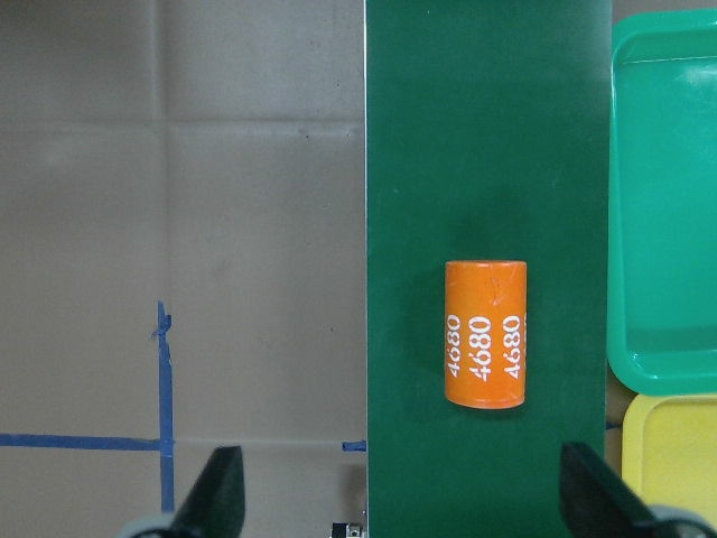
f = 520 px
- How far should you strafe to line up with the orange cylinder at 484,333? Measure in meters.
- Right by 0.056 m.
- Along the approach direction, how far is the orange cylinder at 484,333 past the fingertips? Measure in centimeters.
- Around 12.9 cm.
